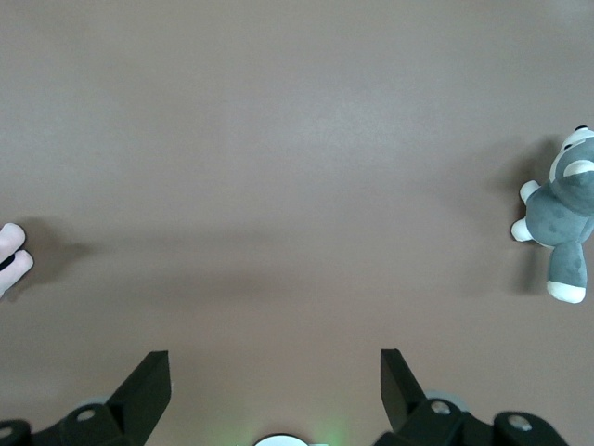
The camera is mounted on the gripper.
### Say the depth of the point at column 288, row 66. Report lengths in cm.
Approximately 61.2 cm

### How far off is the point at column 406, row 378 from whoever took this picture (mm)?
Approximately 122 mm

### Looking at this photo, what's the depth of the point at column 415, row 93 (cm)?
Approximately 62.4 cm

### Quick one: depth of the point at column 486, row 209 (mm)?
Approximately 657 mm

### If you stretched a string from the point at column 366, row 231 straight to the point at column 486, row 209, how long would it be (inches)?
Approximately 8.9 in

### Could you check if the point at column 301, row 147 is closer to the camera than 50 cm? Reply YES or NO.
NO

